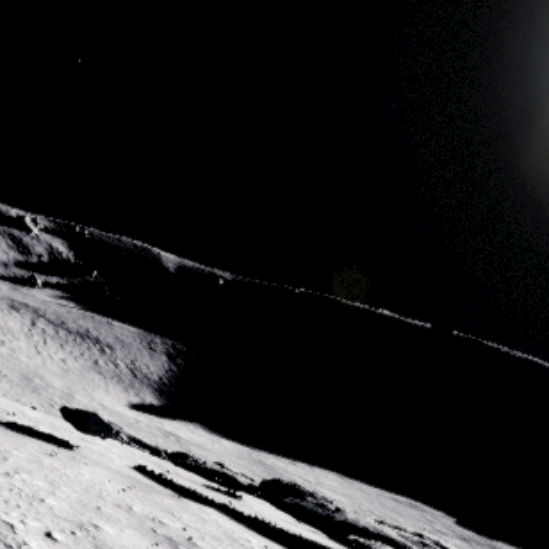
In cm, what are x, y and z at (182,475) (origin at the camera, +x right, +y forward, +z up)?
(-131, 772, -289)

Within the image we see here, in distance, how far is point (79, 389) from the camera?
5678cm

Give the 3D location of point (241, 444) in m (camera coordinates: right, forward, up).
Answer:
(-3.74, 61.06, -19.27)

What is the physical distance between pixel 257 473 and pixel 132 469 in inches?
1637

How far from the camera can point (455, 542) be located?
4435cm

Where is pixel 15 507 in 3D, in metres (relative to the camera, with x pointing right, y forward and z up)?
(-1.35, 2.76, -1.22)

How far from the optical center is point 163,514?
424 centimetres

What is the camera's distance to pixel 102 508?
11.7ft

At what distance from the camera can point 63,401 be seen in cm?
4566

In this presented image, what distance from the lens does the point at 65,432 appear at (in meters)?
6.99

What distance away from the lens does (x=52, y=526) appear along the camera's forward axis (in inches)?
106

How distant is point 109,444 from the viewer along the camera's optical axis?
7.67 metres

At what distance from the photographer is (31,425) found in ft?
21.0

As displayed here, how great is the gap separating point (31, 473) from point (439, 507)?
59758 millimetres

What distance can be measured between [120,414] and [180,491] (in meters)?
49.7

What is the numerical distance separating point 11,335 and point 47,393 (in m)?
21.3
